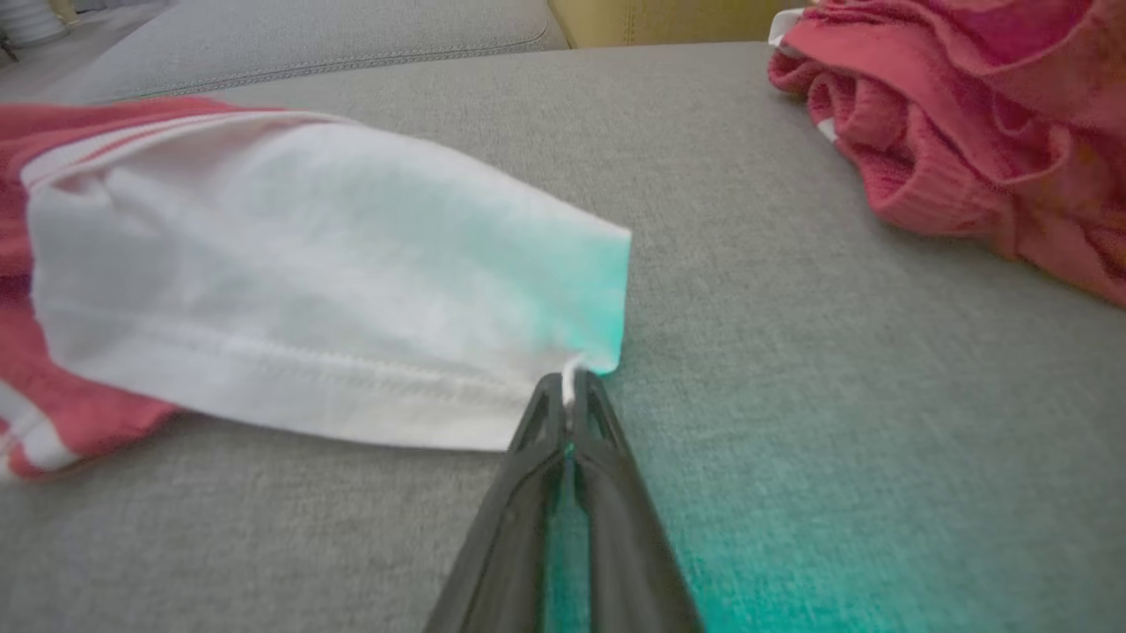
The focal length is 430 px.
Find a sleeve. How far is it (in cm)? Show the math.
Location: (308, 272)
Opposite edges: (294, 430), (344, 118)
Apparent size = √((344 − 294)² + (430 − 118)²) = 316 px
Actual size ≈ 7.6 cm
Depth = focal length × actual size / apparent size = 430 × 7.6 / 316 = 10.3 cm
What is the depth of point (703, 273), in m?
0.122
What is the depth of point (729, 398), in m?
0.099
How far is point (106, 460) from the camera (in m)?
0.091
